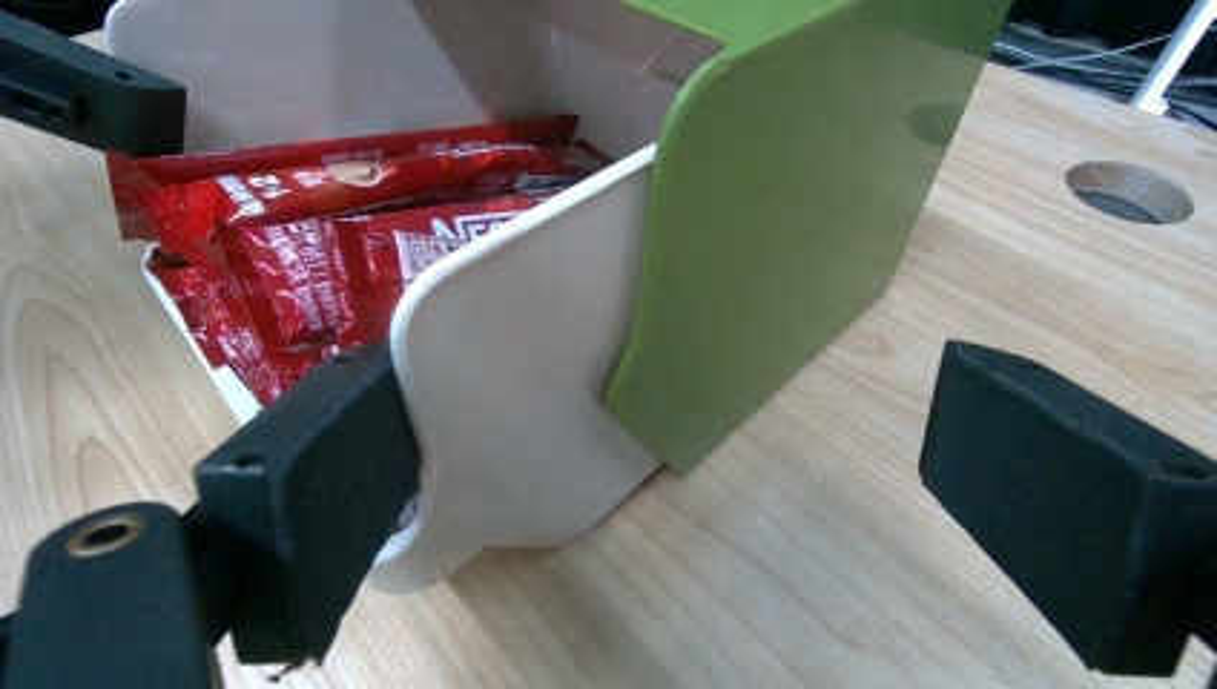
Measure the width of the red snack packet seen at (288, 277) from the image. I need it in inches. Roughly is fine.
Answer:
About 1 in.
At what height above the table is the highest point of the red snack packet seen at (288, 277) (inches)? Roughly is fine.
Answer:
It reaches 3 in.
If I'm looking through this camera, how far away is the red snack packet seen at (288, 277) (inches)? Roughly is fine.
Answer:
Roughly 6 in.
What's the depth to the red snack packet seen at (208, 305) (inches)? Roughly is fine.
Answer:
Estimated at 7 in.
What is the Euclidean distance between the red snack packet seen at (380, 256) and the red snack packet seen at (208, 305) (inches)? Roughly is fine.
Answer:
Just about 2 in.
